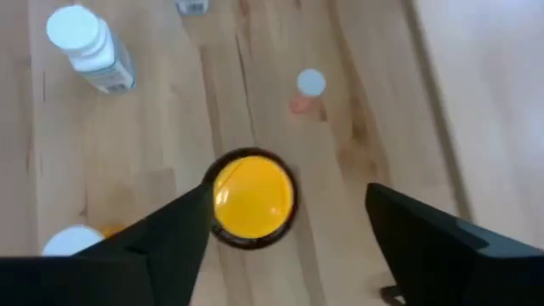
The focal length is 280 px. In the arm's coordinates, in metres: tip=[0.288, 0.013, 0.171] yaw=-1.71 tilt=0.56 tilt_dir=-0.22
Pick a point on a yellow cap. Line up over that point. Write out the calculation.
Yellow cap: pixel (252, 184)
Going straight down, the gripper lands at: (283, 201)
Error right in the picture ≈ -0.019 m
Error up in the picture ≈ 0.011 m
Picture right, in the arm's axes = (cos(yaw), sin(yaw)) = (cos(-1.71), sin(-1.71)) = (-0.139, -0.990)
Picture up, in the arm's axes = (-sin(yaw), cos(yaw)) = (0.990, -0.139)
Move = error right * picture right + error up * picture up = -0.019 * (-0.139, -0.990) + 0.011 * (0.990, -0.139) = (0.014, 0.017) m
New position = tip + move = (0.288, 0.013) + (0.014, 0.017) = (0.302, 0.030) m
Distance to move = sqrt(0.014^2 + 0.017^2) = 0.022 m
Lined up to begin with (within 0.02 m)? 0.022 >= 0.02, so no
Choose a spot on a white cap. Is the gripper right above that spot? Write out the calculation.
White cap: pixel (310, 81)
Going straight down, the gripper lands at: (283, 201)
Error right in the picture ≈ 0.033 m
Error up in the picture ≈ 0.112 m
Picture right, in the arm's axes = (cos(yaw), sin(yaw)) = (cos(-1.71), sin(-1.71)) = (-0.139, -0.990)
Picture up, in the arm's axes = (-sin(yaw), cos(yaw)) = (0.990, -0.139)
Move = error right * picture right + error up * picture up = 0.033 * (-0.139, -0.990) + 0.112 * (0.990, -0.139) = (0.106, -0.048) m
New position = tip + move = (0.288, 0.013) + (0.106, -0.048) = (0.394, -0.035) m
Distance to move = sqrt(0.106^2 + (-0.048)^2) = 0.116 m
Lined up (within 0.02 m)? 0.116 >= 0.02, so no
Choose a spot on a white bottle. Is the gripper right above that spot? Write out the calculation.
White bottle: pixel (80, 33)
Going straight down, the gripper lands at: (283, 201)
Error right in the picture ≈ -0.159 m
Error up in the picture ≈ 0.133 m
Picture right, in the arm's axes = (cos(yaw), sin(yaw)) = (cos(-1.71), sin(-1.71)) = (-0.139, -0.990)
Picture up, in the arm's axes = (-sin(yaw), cos(yaw)) = (0.990, -0.139)
Move = error right * picture right + error up * picture up = -0.159 * (-0.139, -0.990) + 0.133 * (0.990, -0.139) = (0.154, 0.139) m
New position = tip + move = (0.288, 0.013) + (0.154, 0.139) = (0.442, 0.152) m
Distance to move = sqrt(0.154^2 + 0.139^2) = 0.207 m
Lined up (within 0.02 m)? 0.207 >= 0.02, so no
